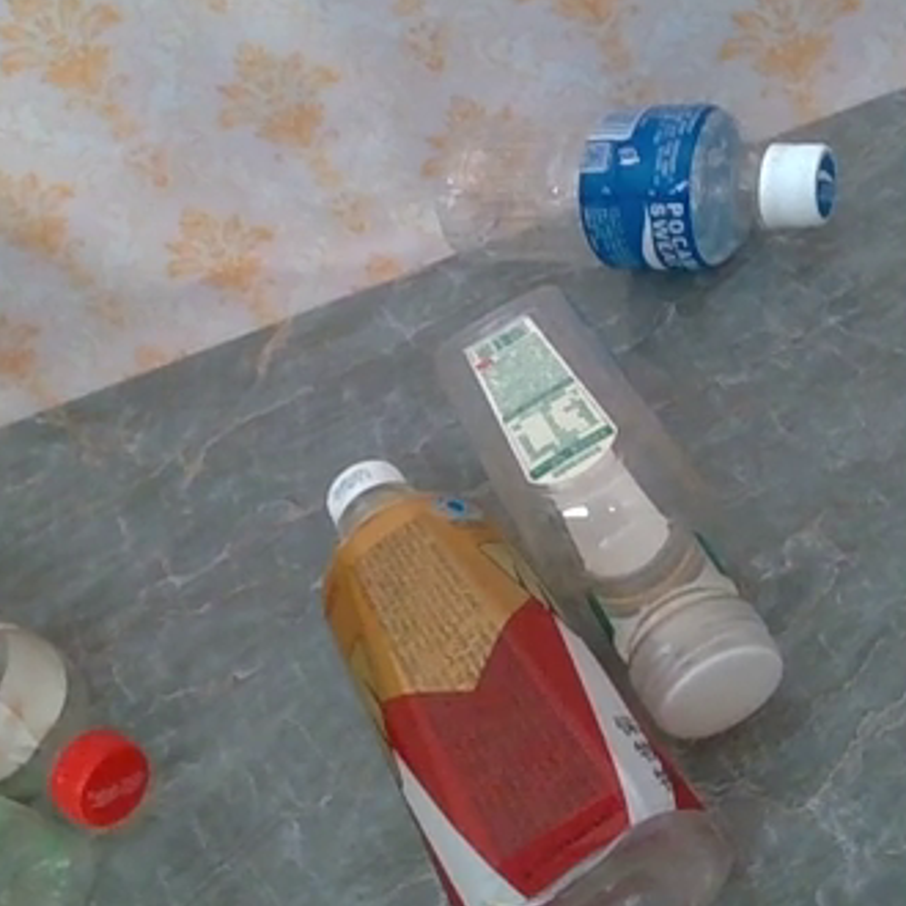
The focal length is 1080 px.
(1) In gripper-forward terms, how far away is the red-and-orange labelled bottle located at x=506, y=731 from the tips in inches? Answer in JSON.
Solution: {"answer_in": 5.8}
(2) How far do the fingertips need to slide left or right to match up with the red-and-orange labelled bottle located at x=506, y=731 in inches? Answer in JSON. Positive means right.
Solution: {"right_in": 0.3}
